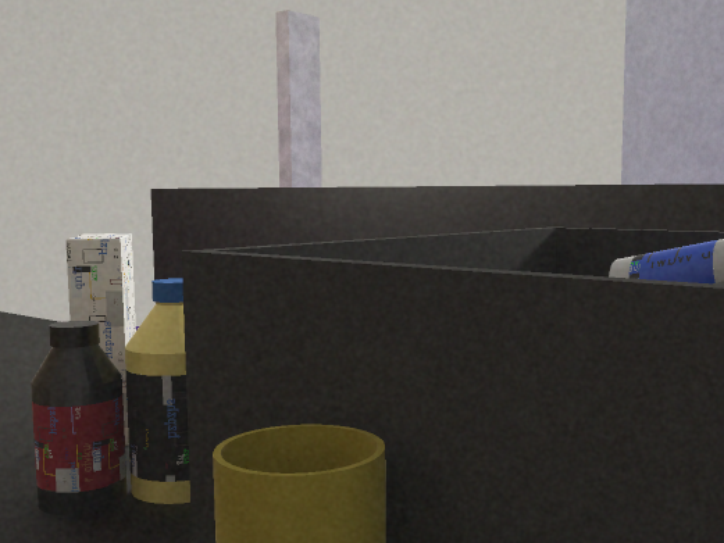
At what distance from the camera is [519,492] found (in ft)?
1.078

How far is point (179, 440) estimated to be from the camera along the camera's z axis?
1.804ft

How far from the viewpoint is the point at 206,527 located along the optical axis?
18.66 inches

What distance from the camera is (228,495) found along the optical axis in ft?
1.061

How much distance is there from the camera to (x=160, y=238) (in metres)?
1.750

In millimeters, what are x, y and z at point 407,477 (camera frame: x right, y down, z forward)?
(20, 91, 368)

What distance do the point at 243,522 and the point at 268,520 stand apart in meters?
0.011

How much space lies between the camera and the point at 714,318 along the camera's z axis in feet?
0.888

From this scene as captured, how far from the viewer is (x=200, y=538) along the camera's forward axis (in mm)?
478

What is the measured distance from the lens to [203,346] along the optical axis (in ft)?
1.517

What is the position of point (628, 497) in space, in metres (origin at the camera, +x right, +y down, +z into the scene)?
(0.096, 0.082, 0.296)

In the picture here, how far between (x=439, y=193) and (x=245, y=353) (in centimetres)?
87.0

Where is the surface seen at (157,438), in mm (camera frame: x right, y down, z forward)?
(-132, 108, 550)

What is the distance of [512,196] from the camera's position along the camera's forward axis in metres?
1.191
